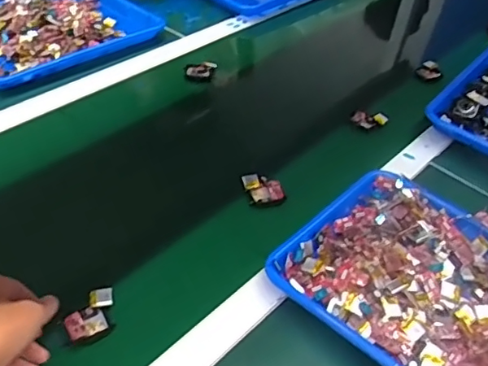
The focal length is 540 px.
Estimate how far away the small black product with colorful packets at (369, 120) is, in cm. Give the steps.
Edge pixels: (350, 118), (387, 122)
Actual size: about 5.7 cm
Apparent size = sqrt((387 - 350)^2 + (122 - 118)^2) = 37 px
Distance = focal length * actual size / apparent size = 540 * 5.7 / 37 = 83.2 cm
